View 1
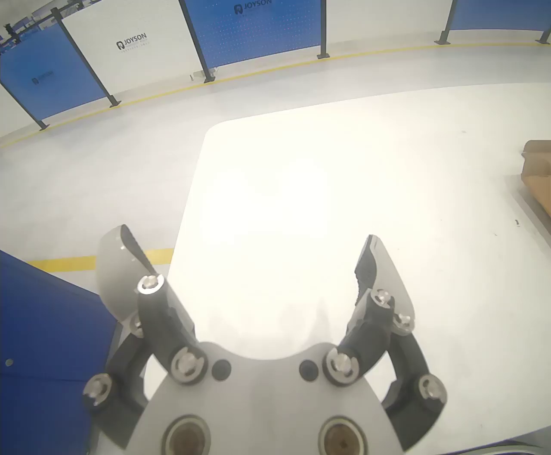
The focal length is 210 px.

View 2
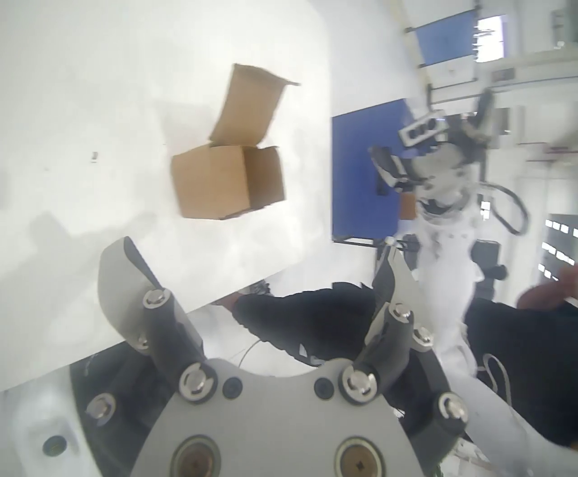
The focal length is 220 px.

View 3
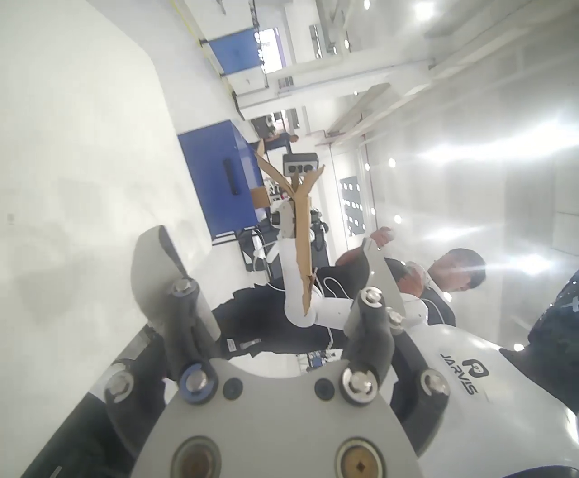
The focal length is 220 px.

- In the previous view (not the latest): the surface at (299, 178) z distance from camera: 48.8 cm
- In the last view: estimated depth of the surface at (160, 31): 226.8 cm
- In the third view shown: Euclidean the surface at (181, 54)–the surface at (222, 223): 332.3 cm
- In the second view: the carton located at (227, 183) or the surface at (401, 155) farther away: The surface at (401, 155)
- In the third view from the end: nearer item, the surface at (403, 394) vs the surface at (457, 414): The surface at (403, 394)
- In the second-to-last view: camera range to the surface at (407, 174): 27.3 cm
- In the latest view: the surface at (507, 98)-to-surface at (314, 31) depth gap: 209.9 cm
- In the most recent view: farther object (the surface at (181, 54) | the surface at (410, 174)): The surface at (410, 174)
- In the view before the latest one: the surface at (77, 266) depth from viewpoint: 21.0 cm
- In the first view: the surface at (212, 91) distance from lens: 248.4 cm
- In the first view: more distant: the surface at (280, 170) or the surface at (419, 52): The surface at (419, 52)
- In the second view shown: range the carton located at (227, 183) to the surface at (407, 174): 22.6 cm
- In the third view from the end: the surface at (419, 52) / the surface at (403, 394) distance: 338.4 cm
